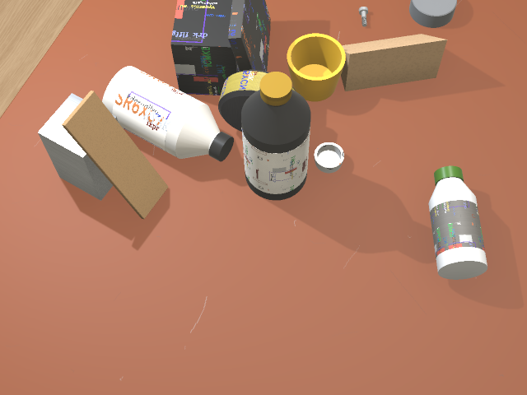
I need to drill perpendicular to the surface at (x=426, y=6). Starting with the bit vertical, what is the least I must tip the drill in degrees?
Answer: Approx. 0 deg.
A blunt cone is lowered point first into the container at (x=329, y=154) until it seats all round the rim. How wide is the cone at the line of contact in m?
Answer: Approx. 0.027 m.
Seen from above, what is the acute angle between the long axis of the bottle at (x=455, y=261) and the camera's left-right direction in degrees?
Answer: Approx. 89 deg.
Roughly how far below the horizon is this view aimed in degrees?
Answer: Approx. 62 deg.
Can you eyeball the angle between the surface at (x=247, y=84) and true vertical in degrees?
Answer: Approx. 76 deg.
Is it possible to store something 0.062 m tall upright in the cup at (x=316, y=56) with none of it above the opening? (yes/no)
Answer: No.
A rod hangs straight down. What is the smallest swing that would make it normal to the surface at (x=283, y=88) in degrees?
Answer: Approx. 0 deg.
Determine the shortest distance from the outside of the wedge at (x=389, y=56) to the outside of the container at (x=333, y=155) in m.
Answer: Approx. 0.081 m.
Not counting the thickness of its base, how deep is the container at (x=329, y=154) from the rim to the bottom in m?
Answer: Approx. 0.011 m.
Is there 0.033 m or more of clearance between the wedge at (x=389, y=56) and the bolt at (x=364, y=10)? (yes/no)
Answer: No.
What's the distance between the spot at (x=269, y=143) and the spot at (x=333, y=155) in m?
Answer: Approx. 0.143 m.
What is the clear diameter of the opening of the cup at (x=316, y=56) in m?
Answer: Approx. 0.057 m.
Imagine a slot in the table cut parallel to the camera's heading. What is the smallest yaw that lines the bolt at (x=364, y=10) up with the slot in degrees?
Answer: Approx. 1 deg.
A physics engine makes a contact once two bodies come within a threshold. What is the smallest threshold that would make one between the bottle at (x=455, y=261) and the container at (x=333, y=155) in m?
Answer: Approx. 0.099 m.
